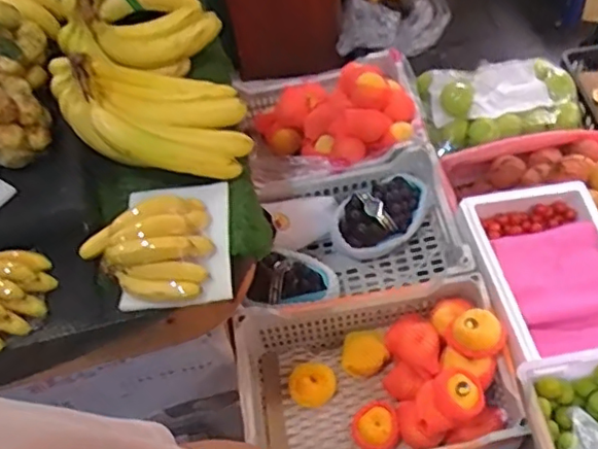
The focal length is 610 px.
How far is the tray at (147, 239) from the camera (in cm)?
86.0
